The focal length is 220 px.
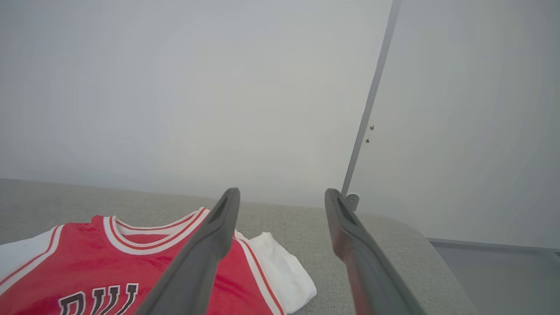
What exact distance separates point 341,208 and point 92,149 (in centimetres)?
66.3

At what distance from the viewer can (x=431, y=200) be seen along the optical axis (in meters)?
0.670

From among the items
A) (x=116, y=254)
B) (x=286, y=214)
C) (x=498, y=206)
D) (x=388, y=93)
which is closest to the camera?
(x=116, y=254)

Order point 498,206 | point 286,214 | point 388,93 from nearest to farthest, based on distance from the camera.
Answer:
point 286,214 < point 388,93 < point 498,206

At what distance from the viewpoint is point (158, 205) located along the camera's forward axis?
401 millimetres

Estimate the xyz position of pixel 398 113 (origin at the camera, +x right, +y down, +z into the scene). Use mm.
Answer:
(302, -110, 543)

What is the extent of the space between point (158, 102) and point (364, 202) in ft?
2.066

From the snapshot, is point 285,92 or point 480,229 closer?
point 285,92

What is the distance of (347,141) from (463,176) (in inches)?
16.36

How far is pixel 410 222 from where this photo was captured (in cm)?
71.5

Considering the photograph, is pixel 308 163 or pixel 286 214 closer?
pixel 286 214

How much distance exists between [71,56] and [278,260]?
1.868 ft

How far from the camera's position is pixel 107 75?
44.4cm

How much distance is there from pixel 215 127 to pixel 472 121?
2.152 ft

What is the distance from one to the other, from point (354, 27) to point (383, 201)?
50.5 centimetres

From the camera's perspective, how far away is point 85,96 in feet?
1.528

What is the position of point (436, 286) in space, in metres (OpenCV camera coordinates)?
(0.236, 0.195, 0.315)

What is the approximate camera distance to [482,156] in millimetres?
598

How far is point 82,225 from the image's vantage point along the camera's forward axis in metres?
0.320

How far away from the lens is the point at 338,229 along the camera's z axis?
0.084 metres

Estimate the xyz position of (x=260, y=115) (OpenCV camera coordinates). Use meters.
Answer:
(-0.043, -0.093, 0.487)

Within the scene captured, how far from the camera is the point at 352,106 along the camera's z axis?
0.474 meters

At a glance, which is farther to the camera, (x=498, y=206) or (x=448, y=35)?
(x=498, y=206)
